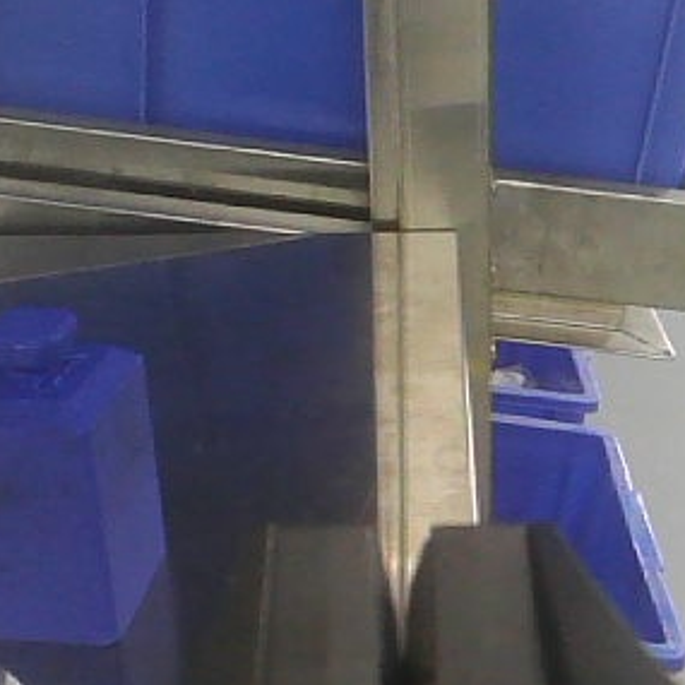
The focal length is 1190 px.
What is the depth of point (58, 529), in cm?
30.9
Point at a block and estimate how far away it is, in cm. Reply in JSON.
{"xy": [49, 479], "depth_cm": 30.3}
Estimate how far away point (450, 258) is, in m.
0.583
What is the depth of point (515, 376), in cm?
125.1
